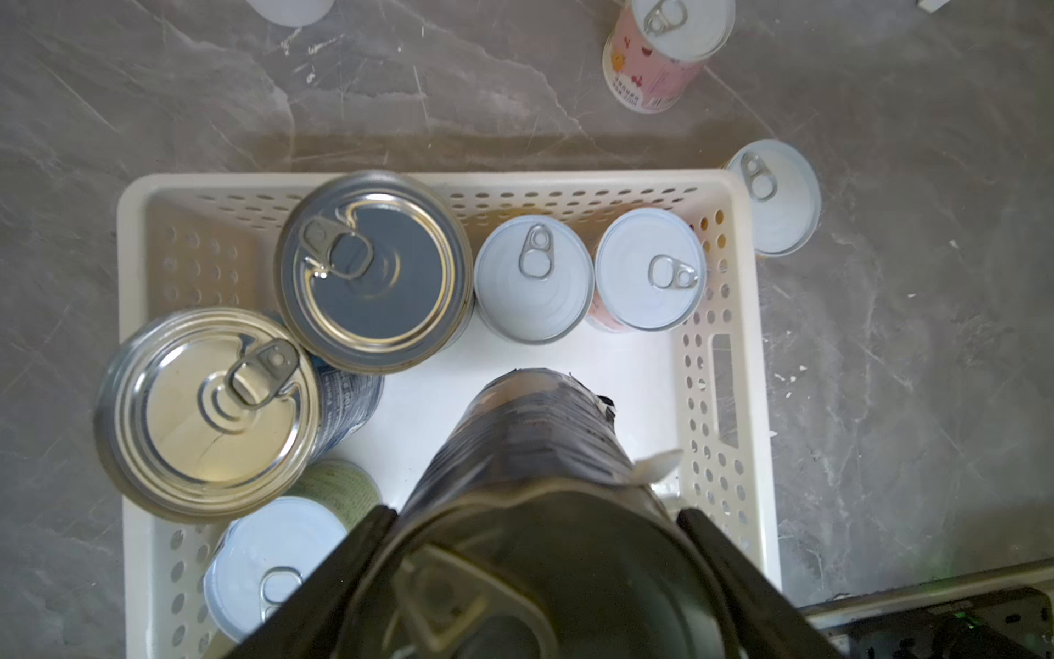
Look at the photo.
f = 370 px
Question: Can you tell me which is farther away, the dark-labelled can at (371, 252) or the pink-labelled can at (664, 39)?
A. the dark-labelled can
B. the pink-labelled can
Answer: B. the pink-labelled can

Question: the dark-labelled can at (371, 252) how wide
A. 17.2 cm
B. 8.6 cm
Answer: B. 8.6 cm

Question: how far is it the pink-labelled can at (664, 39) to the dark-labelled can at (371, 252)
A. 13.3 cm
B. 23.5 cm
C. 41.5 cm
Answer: B. 23.5 cm

